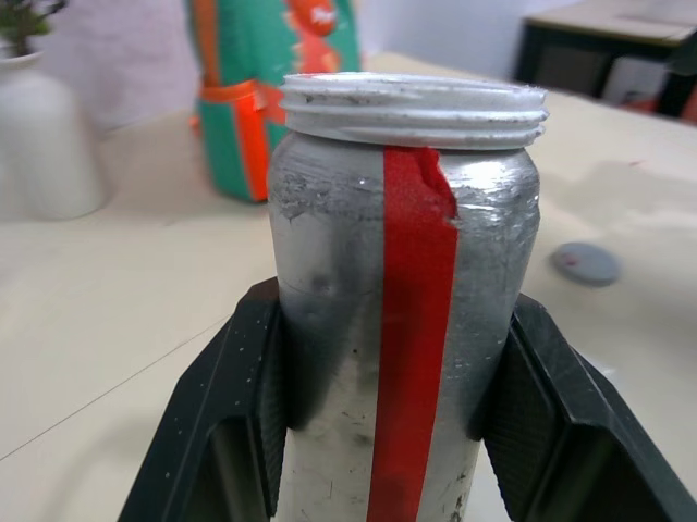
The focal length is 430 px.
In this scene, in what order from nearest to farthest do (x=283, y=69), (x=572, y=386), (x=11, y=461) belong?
1. (x=572, y=386)
2. (x=11, y=461)
3. (x=283, y=69)

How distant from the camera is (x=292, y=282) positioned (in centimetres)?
6.8

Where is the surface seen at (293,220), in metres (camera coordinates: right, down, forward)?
(-0.008, -0.006, 0.064)

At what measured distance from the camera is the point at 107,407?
0.256 meters

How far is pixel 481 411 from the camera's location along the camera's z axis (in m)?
0.075

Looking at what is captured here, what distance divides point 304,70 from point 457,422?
1.158ft

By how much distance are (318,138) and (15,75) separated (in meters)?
0.432

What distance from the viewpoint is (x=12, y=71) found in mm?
359

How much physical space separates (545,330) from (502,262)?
0.018 m

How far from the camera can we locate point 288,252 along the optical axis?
2.63 inches

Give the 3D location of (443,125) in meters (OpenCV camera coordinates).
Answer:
(0.013, -0.019, 0.058)

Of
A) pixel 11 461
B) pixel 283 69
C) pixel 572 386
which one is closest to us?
pixel 572 386

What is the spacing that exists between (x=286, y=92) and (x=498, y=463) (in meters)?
0.071

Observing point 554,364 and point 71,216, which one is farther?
point 71,216

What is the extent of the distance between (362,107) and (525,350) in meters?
0.045

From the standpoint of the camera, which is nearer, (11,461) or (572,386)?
(572,386)

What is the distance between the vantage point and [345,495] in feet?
0.257

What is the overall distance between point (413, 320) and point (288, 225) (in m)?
0.023

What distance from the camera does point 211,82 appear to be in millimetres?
383

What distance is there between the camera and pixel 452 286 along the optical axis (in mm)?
60

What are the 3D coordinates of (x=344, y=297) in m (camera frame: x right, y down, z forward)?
(-0.001, 0.005, 0.062)

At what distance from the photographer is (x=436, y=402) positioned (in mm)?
68
